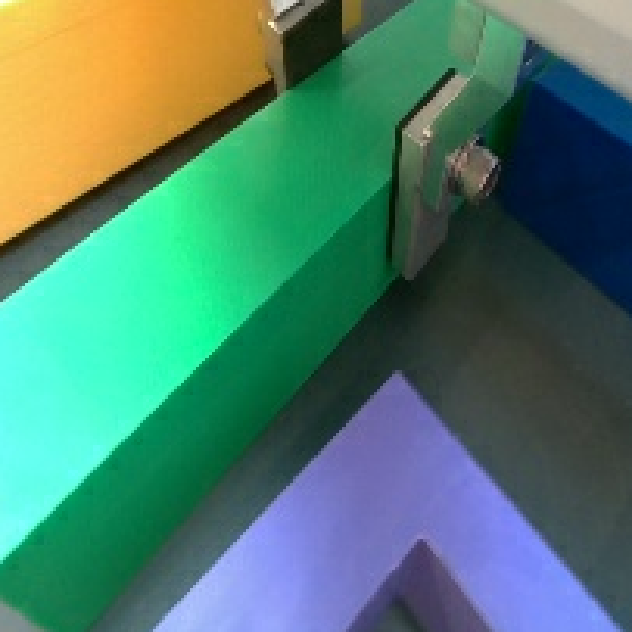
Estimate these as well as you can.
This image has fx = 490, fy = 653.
Please tell me the depth of the board at x=82, y=101 as seen from the camera. Roughly is fine.
Maybe 15 cm.

Please compute the straight-line distance between point x=166, y=574 and the board at x=82, y=101. Roughly is fine.
Best guess: 11 cm.

depth from camera for point x=57, y=449
Roughly is fine.
Approximately 9 cm.

Length of the straight line joining point x=256, y=571 and point x=630, y=331? Roughly is fine.
My estimate is 12 cm.

Out of point x=418, y=524 and point x=630, y=331, which is closer in?
Looks like point x=418, y=524.

Give the depth of point x=166, y=574 relative to the camera. Roughly is fine.
That's 11 cm.

I'd like the distance from the camera to point x=256, y=571. Roughly is fine.
About 8 cm.

